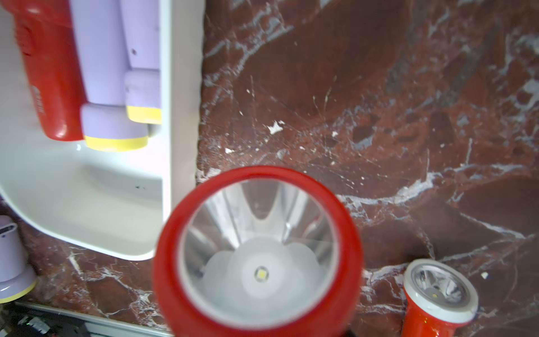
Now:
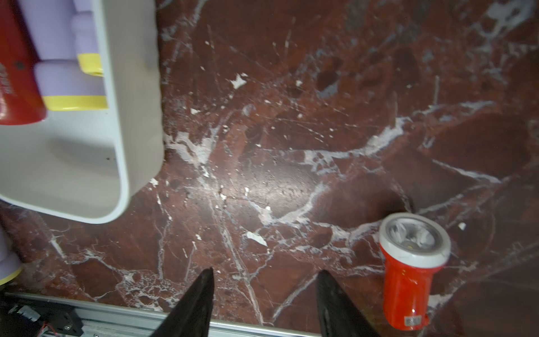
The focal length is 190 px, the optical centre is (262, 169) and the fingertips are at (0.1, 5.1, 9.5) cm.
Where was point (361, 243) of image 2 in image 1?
[383, 283]
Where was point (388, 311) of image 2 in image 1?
out of view
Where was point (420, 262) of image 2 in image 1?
[447, 316]
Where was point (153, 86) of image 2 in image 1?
[195, 130]
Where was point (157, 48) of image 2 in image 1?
[200, 94]
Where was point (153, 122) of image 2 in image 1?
[192, 163]
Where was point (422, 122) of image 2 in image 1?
[452, 178]
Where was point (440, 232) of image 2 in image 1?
[467, 285]
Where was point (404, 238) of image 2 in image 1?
[430, 286]
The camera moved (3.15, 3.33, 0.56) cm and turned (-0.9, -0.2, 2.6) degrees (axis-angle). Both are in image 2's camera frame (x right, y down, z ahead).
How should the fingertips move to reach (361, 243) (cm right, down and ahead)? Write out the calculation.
Match in image 1: (383, 283)
Lens distortion: small, but non-square pixels can throw off triangulation
Estimated depth ≈ 20.4 cm
Right of the camera ≈ 10.7 cm
Down from the camera ≈ 7.5 cm
From the fingertips = (right, down, depth) − fingertips = (10.7, 7.5, 20.4) − (0.1, 5.1, 9.5) = (10.6, 2.4, 10.9) cm
Between the fingers? no
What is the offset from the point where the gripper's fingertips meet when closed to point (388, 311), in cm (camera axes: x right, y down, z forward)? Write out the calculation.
Match in image 1: out of view, so can't triangulate
Estimated depth ≈ 20.0 cm
Right of the camera ≈ 13.3 cm
Down from the camera ≈ 14.0 cm
From the fingertips = (right, down, depth) − fingertips = (13.3, 14.0, 20.0) − (0.1, 5.1, 9.5) = (13.2, 8.9, 10.5) cm
Between the fingers? no
